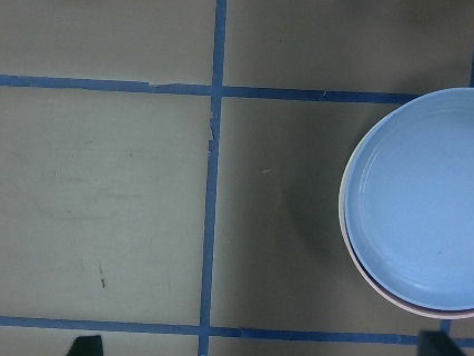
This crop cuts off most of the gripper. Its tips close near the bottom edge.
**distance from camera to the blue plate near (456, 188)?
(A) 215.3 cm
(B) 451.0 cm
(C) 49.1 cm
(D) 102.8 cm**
(C)

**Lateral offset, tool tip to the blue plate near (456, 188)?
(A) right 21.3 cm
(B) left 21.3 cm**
(A)

